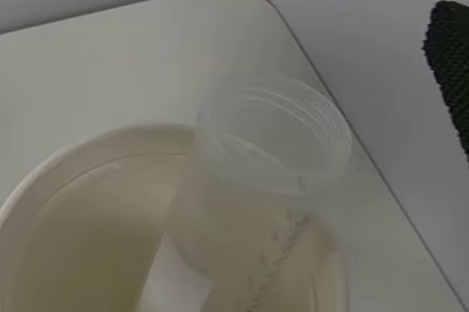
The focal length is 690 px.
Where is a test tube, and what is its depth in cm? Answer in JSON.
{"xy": [269, 156], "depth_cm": 16.2}
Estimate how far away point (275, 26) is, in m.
0.32
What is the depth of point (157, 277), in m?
0.15
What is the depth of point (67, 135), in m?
0.28
